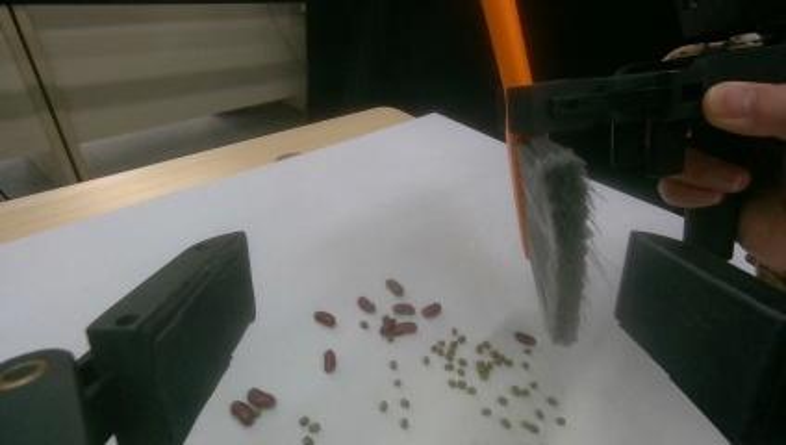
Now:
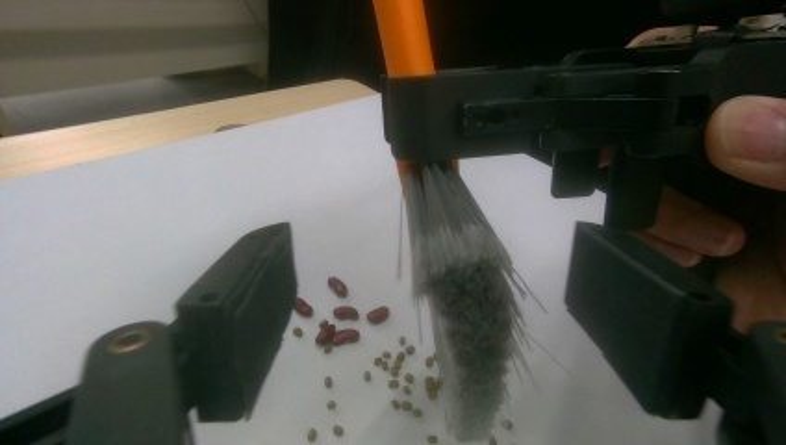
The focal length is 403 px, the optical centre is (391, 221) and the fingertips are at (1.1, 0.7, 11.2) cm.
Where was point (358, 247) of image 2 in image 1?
[410, 254]
